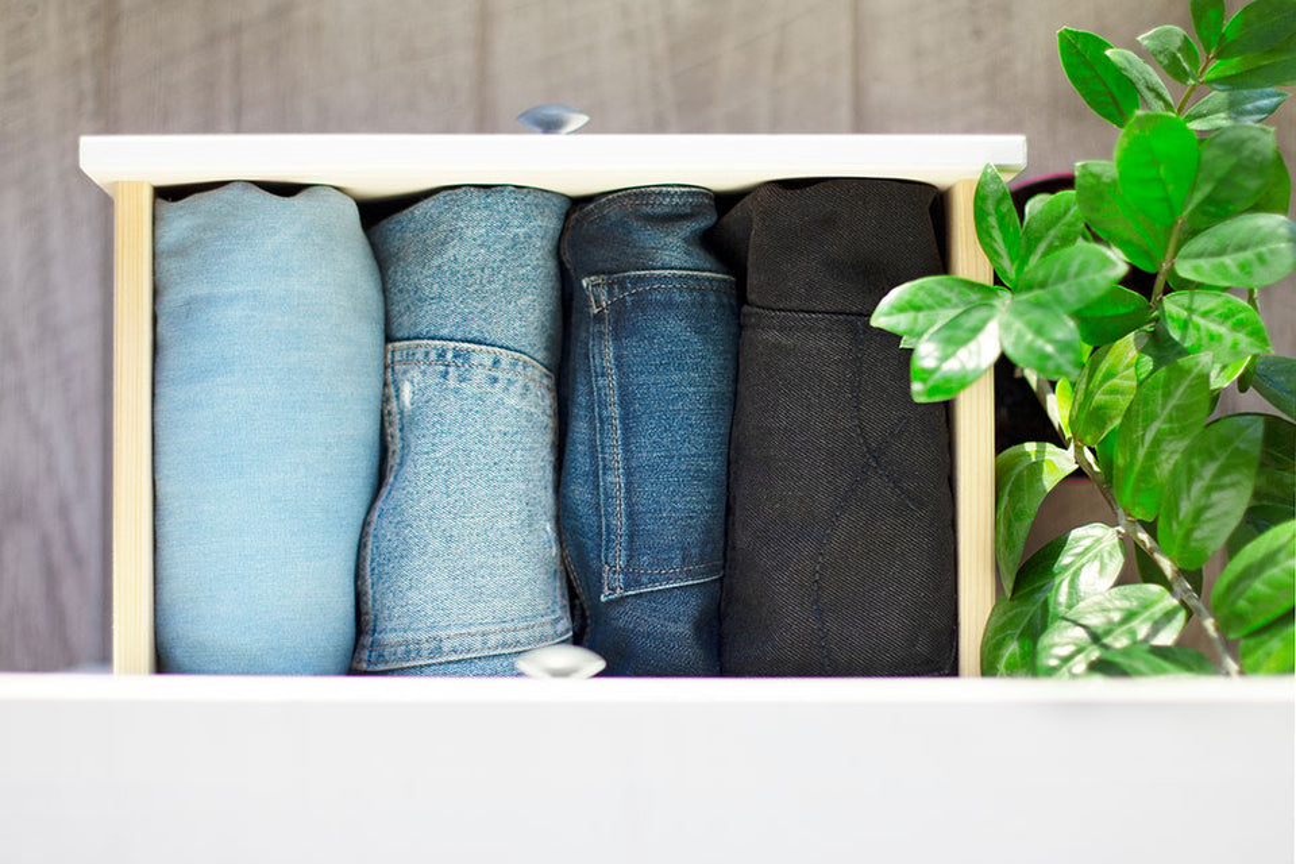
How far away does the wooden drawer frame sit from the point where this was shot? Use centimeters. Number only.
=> 54.9
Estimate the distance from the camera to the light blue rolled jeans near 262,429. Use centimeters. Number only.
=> 53.8
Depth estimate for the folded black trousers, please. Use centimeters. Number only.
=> 54.3
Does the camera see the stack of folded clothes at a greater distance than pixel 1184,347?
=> yes
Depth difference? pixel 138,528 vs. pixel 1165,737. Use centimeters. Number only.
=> 9.0
